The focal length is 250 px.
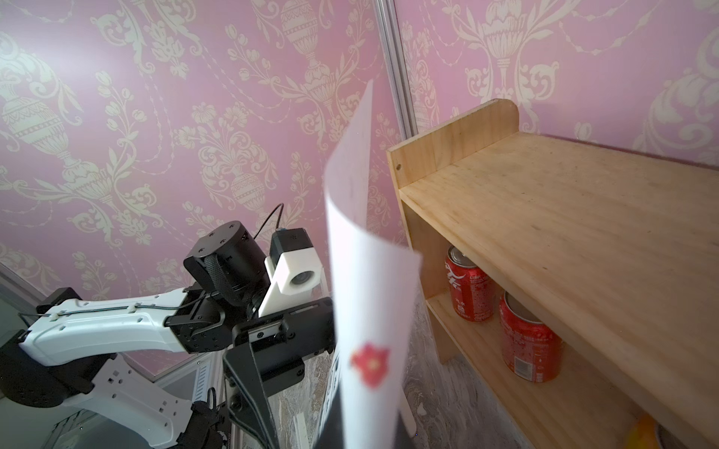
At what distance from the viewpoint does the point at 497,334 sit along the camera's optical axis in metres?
0.370

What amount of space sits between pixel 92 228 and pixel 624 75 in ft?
3.247

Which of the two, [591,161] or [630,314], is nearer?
[630,314]

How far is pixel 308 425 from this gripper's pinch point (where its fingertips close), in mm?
602

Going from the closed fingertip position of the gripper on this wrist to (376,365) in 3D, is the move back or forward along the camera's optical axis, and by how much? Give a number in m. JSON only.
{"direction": "back", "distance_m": 0.024}

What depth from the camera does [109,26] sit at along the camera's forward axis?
1.554 ft

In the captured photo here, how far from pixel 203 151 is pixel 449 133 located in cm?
56.7

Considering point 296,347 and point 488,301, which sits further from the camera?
point 488,301

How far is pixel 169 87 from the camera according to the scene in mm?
538

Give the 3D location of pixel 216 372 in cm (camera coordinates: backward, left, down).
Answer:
(-73.8, 42.0, 41.7)

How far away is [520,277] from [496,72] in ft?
1.255

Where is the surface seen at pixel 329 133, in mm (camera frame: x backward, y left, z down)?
(-692, 83, -224)

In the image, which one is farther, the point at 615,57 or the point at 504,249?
the point at 615,57

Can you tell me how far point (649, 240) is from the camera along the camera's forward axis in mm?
179

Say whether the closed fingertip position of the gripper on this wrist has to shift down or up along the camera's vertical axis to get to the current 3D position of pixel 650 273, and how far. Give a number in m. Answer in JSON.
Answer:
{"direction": "up", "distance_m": 0.019}

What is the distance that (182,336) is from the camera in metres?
0.299

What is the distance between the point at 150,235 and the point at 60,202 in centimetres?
16.9

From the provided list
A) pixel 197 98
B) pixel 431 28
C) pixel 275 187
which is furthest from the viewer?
pixel 275 187

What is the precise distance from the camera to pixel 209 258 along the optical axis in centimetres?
25.7

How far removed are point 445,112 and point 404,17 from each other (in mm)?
230

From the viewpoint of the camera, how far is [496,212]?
0.250 metres

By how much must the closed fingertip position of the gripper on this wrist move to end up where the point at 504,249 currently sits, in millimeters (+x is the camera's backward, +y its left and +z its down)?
(-116, -121, -28)

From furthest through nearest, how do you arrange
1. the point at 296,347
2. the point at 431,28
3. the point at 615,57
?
the point at 431,28 → the point at 615,57 → the point at 296,347

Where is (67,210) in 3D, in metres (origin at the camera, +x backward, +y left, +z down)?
(-0.562, 0.654, -0.020)

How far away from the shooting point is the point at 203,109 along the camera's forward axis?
57.4 cm

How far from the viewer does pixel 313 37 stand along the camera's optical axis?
59.2 centimetres

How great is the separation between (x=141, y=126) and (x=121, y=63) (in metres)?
0.111
